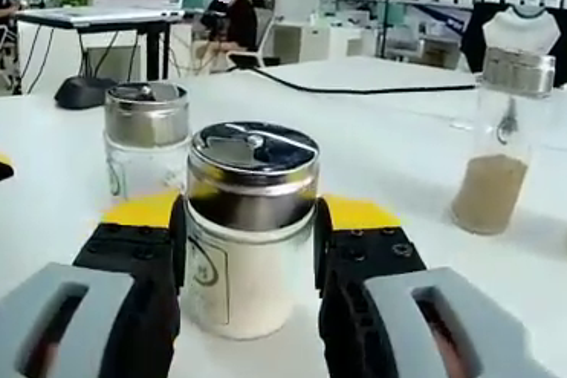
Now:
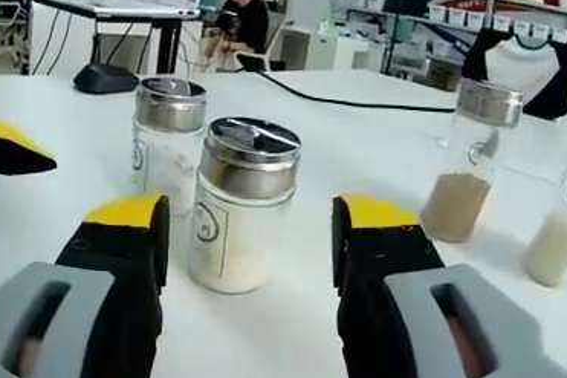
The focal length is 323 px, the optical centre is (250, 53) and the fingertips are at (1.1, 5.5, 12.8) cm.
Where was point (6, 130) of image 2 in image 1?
out of view
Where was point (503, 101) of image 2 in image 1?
[535, 67]
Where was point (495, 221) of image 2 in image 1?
[535, 203]
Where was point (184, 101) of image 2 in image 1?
[160, 108]
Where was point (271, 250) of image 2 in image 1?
[288, 287]
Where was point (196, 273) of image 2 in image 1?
[200, 319]
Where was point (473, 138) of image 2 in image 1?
[500, 114]
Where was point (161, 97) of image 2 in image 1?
[132, 105]
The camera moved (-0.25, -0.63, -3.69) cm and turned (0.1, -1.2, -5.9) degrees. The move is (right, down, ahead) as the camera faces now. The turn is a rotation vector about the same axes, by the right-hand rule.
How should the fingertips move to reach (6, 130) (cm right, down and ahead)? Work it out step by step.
Match in image 1: out of view, so can't triangulate
Depth by eye ≈ 14.6 cm
Right of the camera ≈ -14.3 cm
Down from the camera ≈ 4.6 cm
From the fingertips = (right, down, depth) - fingertips = (-14.3, 4.6, 14.6) - (1.1, 5.5, 12.8) = (-15.4, -0.9, 1.8) cm
Would the fingertips close on that exact spot? no
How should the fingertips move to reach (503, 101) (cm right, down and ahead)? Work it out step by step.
Match in image 1: (535, 67)
Lens distortion: too large to triangulate
Depth by eye ≈ 16.7 cm
Right of the camera ≈ 17.1 cm
Down from the camera ≈ 3.3 cm
From the fingertips = (right, down, depth) - fingertips = (17.1, 3.3, 16.7) - (1.1, 5.5, 12.8) = (16.0, -2.2, 3.9) cm
Would the fingertips close on that exact spot? no
